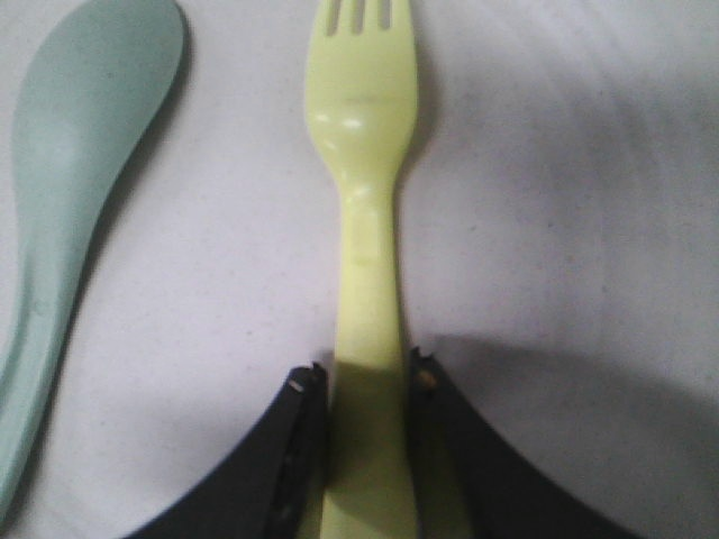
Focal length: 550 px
The distance from the camera to the surface at (484, 494) is 2.7 inches.
The depth of the surface at (544, 478) is 2.8 inches.
From the look of it, the surface at (234, 179) is 5.4 inches from the camera.
Measured from the camera, the surface at (64, 119) is 5.0 inches away.
The straight-line distance between the surface at (484, 494) and the surface at (205, 409) is 3.3 inches.
From where the picture was taken, the surface at (205, 409) is about 5.3 inches away.
From the look of it, the surface at (328, 37) is 5.1 inches from the camera.
